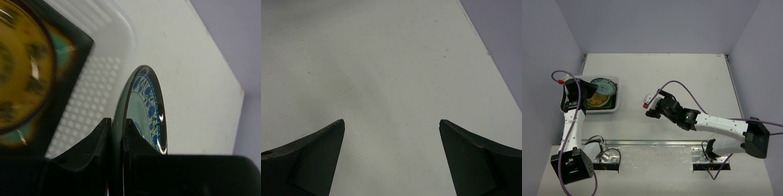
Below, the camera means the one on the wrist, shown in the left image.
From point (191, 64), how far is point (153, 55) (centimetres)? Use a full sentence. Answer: The vector from point (191, 64) to point (153, 55) has a length of 17.2cm.
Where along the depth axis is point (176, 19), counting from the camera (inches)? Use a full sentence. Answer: Measured from the camera, point (176, 19) is 21.1in away.
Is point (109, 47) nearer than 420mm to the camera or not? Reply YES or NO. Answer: YES.
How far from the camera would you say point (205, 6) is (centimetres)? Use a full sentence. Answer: The distance from the camera to point (205, 6) is 55.4cm.
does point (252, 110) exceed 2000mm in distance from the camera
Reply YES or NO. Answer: NO.
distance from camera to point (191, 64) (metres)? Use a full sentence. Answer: The camera sees point (191, 64) at a depth of 0.593m.
